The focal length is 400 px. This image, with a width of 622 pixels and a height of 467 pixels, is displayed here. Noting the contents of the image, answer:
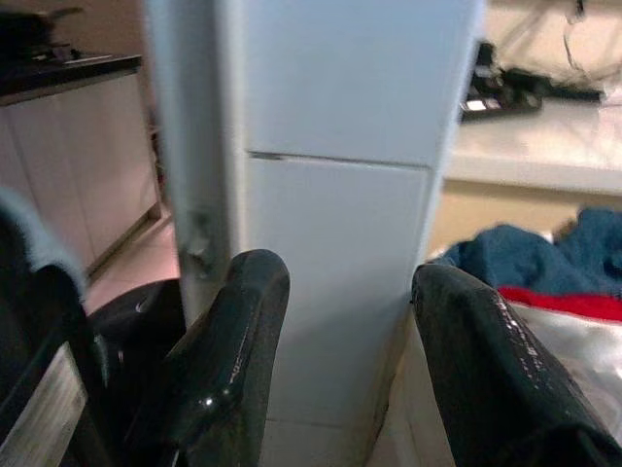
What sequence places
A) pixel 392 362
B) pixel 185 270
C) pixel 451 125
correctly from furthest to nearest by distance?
pixel 392 362 > pixel 185 270 > pixel 451 125

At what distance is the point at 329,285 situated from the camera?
0.32 metres

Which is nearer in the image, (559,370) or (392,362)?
(559,370)

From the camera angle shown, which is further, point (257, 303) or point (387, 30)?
point (387, 30)

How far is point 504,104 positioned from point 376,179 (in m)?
0.58

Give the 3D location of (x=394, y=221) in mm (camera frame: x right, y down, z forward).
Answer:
(59, -11, 288)

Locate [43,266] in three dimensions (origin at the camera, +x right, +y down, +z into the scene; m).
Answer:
(-0.139, 0.015, 0.202)

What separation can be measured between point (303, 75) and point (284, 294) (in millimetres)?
179

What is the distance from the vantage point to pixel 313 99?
0.24 m

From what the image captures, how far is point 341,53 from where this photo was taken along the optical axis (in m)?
0.23

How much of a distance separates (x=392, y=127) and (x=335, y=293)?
0.463 feet

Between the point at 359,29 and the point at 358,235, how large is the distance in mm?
139

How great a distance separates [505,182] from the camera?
1.706 feet

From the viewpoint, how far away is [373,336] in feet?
1.14

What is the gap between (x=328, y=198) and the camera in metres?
0.28

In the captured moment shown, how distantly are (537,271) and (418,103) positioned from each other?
0.740ft

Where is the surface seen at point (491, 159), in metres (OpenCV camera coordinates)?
(0.229, -0.099, 0.504)

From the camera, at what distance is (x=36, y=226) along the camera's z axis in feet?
0.69

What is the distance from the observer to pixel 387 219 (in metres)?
0.29

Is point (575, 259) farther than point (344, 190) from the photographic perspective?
Yes

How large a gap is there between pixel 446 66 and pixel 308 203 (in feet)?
0.41

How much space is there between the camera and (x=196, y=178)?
26.1cm

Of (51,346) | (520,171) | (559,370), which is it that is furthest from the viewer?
(520,171)
